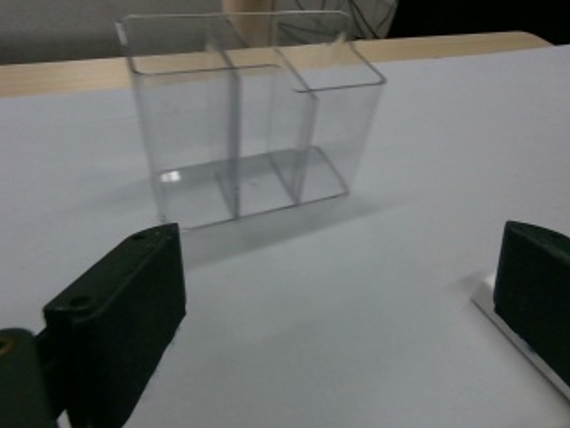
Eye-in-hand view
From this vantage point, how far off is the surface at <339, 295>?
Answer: 0.211 metres
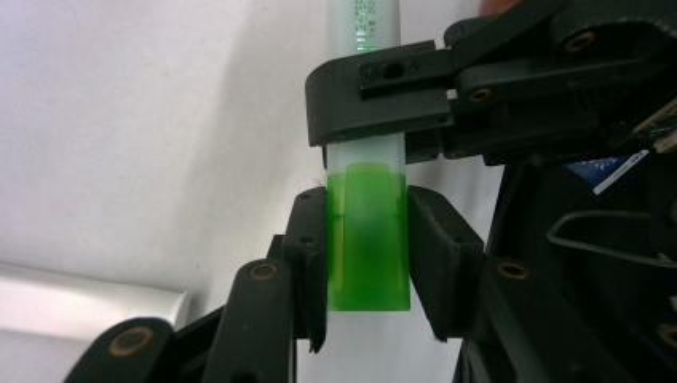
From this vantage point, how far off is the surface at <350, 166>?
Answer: 0.086 metres
